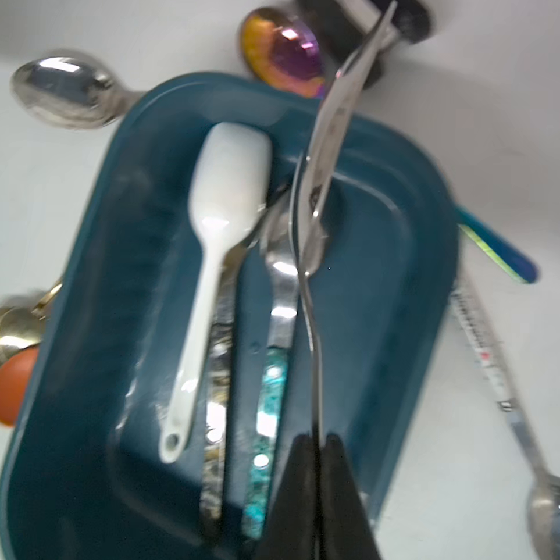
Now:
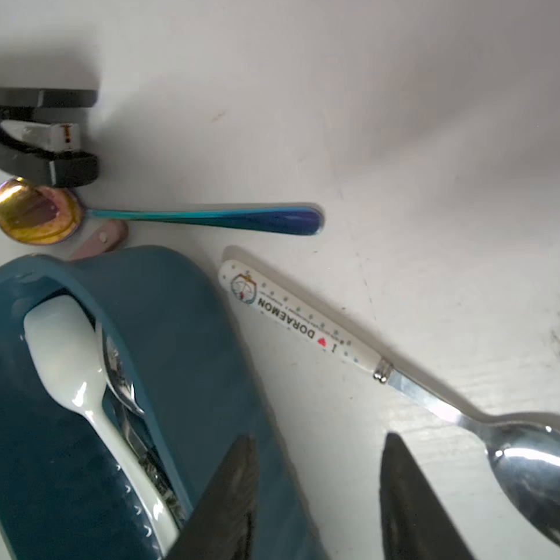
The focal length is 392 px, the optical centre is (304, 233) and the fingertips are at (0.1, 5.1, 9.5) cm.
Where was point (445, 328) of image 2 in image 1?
out of view
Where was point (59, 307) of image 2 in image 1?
[258, 147]
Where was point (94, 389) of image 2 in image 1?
[230, 235]
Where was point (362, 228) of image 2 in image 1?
[550, 303]
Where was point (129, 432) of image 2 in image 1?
[222, 292]
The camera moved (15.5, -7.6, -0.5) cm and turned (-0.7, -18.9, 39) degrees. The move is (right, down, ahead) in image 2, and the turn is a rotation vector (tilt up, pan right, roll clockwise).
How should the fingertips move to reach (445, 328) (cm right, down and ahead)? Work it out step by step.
In image 1: out of view, so can't triangulate
Estimated depth ≈ 15.0 cm
Right of the camera ≈ 5.4 cm
Down from the camera ≈ 3.4 cm
From the fingertips = (right, down, depth) - fingertips = (5.4, 3.4, 15.0) - (0.1, 5.1, 9.5) = (5.3, -1.7, 5.5) cm
Would the fingertips close on that exact spot? no
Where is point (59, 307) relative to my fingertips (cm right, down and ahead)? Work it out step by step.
In image 1: (258, 147)
Lens distortion: small
Corrected for the turn = (258, 147) rotated by (0.7, 18.9, -39) degrees = (333, 148)
Parallax in x = 333 - 59 = 274 px
Pixels from centre = 333 - 304 = 29 px
Depth = (focal length * move right - pixels from centre * move ahead) / parallax = (392 * 15.5 - 29 * (-0.5)) / 274 = (6076 - (-14.5)) / 274 = 6090.5 / 274 = 22.2 cm
Right of the camera ≈ -14.0 cm
Down from the camera ≈ 3.9 cm
From the fingertips = (right, down, depth) - fingertips = (-14.0, 3.9, 22.2) - (0.1, 5.1, 9.5) = (-14.1, -1.2, 12.7) cm
Would the fingertips close on that exact spot? no
